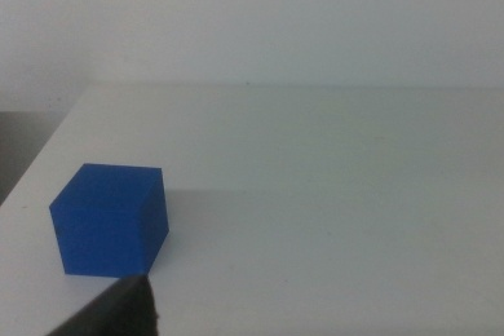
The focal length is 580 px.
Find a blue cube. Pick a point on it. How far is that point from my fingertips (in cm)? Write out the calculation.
Where the fingertips would meet: pixel (345, 303), depth ≈ 11.9 cm
Blue cube: pixel (109, 216), depth ≈ 34.2 cm
Ahead = object depth - fingertip depth = 34.2 - 11.9 = 22.3 cm
Right of the fingertips ≈ -13.1 cm
Down from the fingertips ≈ 0.2 cm
Total distance = √(ahead² + right² + down²) = √(22.3² + (-13.1)² + 0.2²) = 25.9 cm
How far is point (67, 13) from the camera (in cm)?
59.6
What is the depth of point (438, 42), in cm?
61.1
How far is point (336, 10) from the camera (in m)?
0.60
